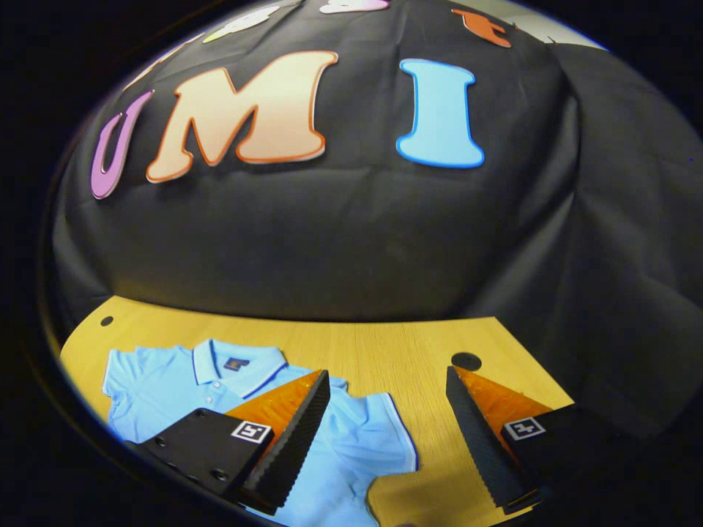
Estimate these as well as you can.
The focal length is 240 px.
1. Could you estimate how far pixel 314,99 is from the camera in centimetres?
30.0 cm.
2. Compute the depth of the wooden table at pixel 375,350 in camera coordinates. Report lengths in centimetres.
36.7 cm.
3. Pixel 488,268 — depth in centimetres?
44.5 cm.
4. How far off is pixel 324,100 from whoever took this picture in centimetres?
30.3 cm.
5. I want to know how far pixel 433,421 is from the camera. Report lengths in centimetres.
21.4 cm.
